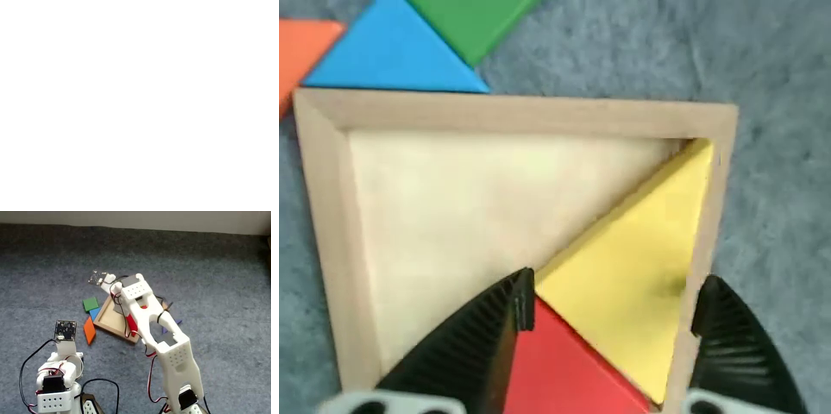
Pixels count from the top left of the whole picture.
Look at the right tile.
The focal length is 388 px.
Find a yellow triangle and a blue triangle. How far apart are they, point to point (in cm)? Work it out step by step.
Yellow triangle: at (641, 260), depth ~ 12.3 cm
Blue triangle: at (395, 52), depth ~ 9.9 cm
Difference across the image ~ 8.7 cm
Depth difference = 12.3 - 9.9 = 2.4 cm
Distance = sqrt(difference across the image**2 + depth difference**2) = sqrt(8.7**2 + 2.4**2) = 9.0 cm
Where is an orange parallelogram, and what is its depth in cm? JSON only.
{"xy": [300, 44], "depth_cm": 9.6}
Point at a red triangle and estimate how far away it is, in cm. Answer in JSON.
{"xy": [555, 372], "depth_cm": 13.2}
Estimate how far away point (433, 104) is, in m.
0.11
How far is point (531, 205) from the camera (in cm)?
12.1
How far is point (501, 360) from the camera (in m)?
0.09
